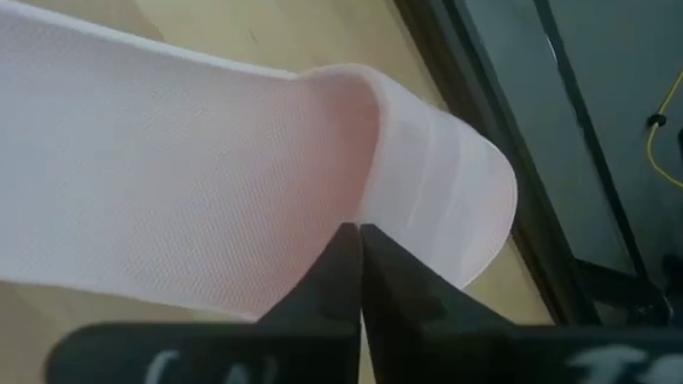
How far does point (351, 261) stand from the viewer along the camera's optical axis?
8.1 cm

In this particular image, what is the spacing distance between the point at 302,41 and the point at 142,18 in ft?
0.20

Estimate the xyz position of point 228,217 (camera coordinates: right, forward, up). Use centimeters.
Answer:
(-4.1, 14.0, -0.9)

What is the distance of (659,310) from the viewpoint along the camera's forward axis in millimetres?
290

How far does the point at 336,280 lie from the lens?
7.1cm

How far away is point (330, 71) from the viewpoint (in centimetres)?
14.0

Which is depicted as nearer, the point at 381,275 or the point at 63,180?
the point at 381,275

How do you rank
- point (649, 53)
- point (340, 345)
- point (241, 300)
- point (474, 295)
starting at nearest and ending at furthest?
point (340, 345) < point (241, 300) < point (474, 295) < point (649, 53)

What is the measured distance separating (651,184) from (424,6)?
2.52 metres

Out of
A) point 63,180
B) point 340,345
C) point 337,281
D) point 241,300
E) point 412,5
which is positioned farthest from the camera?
point 412,5

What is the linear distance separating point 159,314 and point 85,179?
0.193 feet

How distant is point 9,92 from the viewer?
0.362ft

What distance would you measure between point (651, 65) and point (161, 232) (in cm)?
249.5

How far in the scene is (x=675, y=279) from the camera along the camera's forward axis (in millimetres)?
2408

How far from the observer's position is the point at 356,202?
0.15 metres

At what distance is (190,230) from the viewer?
0.447 feet

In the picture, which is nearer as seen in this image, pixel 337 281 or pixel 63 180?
pixel 337 281

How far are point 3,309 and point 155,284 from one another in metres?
0.05

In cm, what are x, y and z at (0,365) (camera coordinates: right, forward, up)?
(-11.4, 12.7, -5.8)

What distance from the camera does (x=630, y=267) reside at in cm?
213.4

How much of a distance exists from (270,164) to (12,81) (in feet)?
0.27

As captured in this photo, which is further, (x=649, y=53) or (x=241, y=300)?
(x=649, y=53)

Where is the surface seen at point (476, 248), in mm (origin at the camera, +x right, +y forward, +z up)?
(58, 174, -24)
